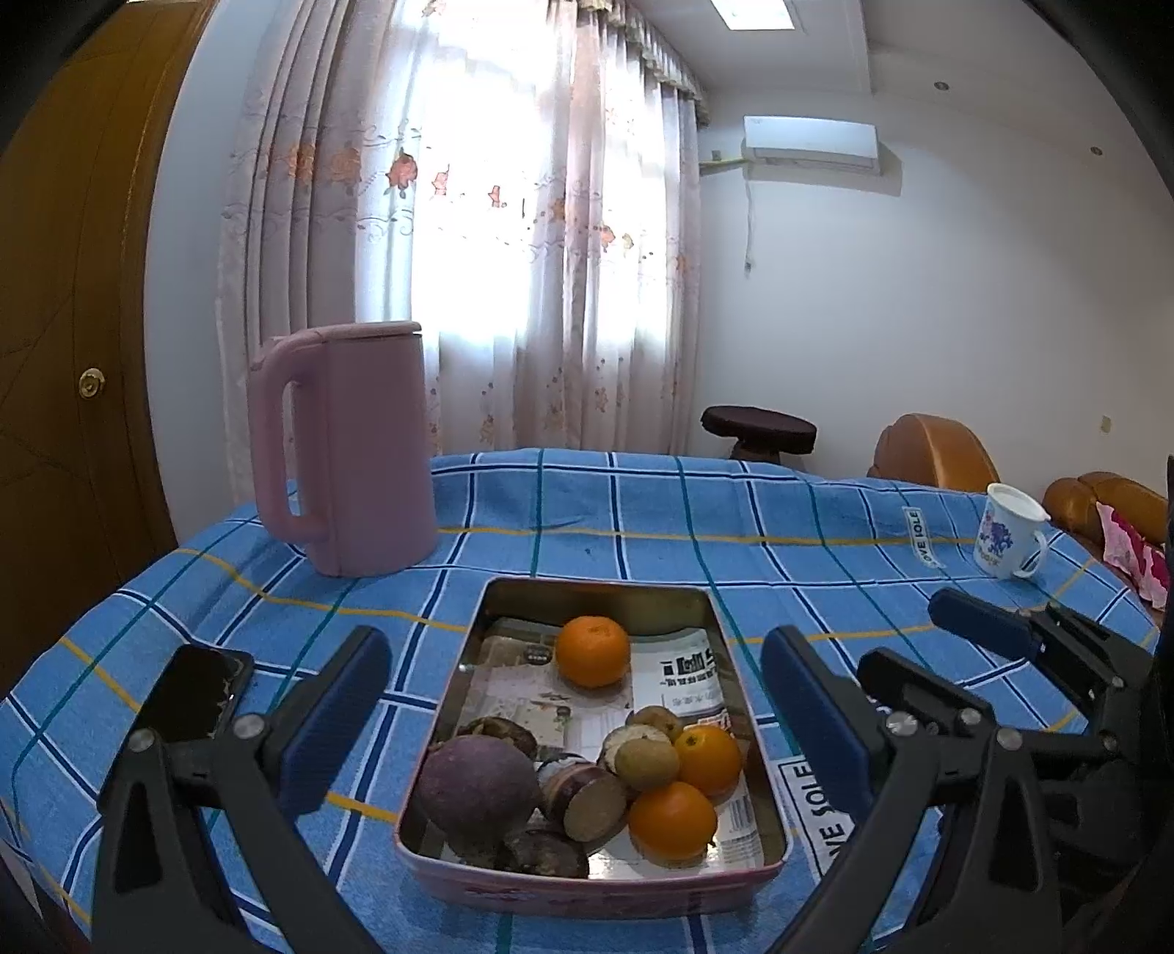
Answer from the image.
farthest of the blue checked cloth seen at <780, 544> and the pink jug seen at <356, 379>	the blue checked cloth
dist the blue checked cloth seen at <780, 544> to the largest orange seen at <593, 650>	285 mm
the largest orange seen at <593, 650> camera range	252 mm
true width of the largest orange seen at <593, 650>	45 mm
